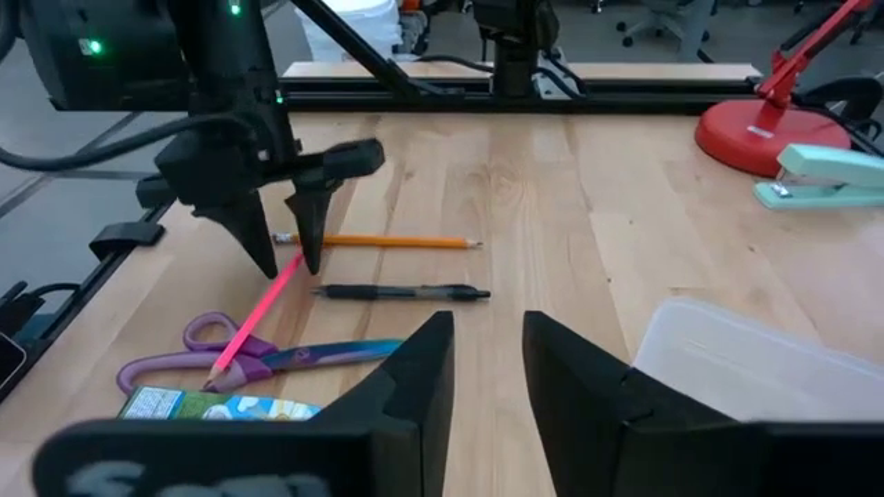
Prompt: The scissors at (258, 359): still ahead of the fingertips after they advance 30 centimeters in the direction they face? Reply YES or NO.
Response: NO

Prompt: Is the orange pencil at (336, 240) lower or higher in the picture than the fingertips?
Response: higher

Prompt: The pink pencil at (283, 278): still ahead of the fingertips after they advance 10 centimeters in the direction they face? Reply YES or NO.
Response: YES

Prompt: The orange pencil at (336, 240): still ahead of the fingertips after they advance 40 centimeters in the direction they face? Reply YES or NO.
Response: NO

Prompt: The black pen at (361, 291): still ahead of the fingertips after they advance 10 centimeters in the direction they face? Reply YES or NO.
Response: YES

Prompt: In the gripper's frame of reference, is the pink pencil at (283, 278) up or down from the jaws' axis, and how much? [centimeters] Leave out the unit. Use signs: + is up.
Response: -9.4

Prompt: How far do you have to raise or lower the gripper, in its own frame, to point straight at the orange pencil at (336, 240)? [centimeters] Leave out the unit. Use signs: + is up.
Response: -7.6

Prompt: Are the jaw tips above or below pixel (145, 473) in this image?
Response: above

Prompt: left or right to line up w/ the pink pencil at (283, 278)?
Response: left

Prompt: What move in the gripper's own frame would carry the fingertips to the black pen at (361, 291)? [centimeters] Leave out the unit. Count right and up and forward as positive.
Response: (-7.5, -9.7, 22.1)

